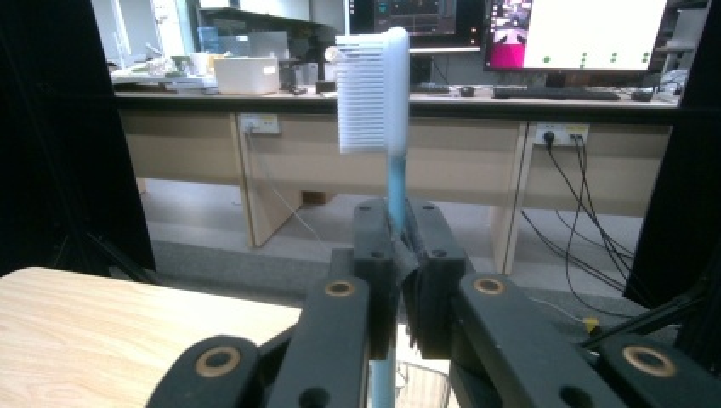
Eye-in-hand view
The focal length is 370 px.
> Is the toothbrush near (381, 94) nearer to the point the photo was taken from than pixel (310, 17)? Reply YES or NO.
YES
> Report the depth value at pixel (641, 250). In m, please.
1.108 m
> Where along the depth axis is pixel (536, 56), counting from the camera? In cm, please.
150.9 cm
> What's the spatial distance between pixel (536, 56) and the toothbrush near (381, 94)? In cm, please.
169.2 cm
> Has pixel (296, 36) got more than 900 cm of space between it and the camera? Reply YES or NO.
NO
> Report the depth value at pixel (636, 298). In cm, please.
118.8 cm
